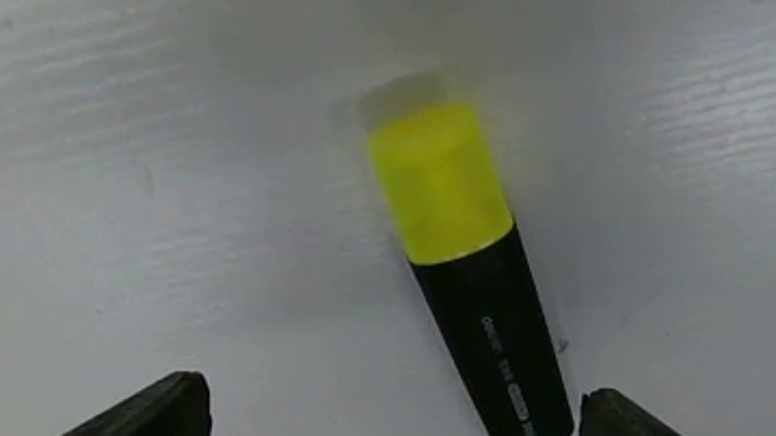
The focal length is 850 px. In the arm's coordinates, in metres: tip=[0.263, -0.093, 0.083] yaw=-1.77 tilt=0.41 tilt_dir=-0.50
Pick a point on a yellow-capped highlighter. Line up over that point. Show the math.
Yellow-capped highlighter: at (459, 234)
Going straight down, the gripper lands at: (365, 232)
Error right in the image: about 0.021 m
Error up in the image: about 0.005 m
Image right, in the arm's axes = (cos(yaw), sin(yaw)) = (cos(-1.77), sin(-1.77)) = (-0.198, -0.980)
Image up, in the arm's axes = (-sin(yaw), cos(yaw)) = (0.980, -0.198)
Move = error right * image right + error up * image up = 0.021 * (-0.198, -0.980) + 0.005 * (0.980, -0.198) = (0.001, -0.022) m
Target = tip + move = (0.263, -0.093) + (0.001, -0.022) = (0.264, -0.115) m
Length of the move = sqrt(0.001^2 + (-0.022)^2) = 0.022 m
Lined up already (within 0.02 m)? 0.022 >= 0.02, so no
